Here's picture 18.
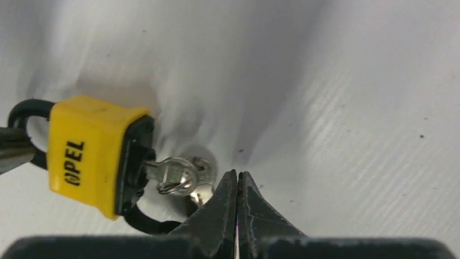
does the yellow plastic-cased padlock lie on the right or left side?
left

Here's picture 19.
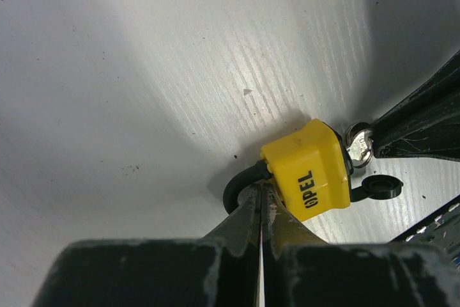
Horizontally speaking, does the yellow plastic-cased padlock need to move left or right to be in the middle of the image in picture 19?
left

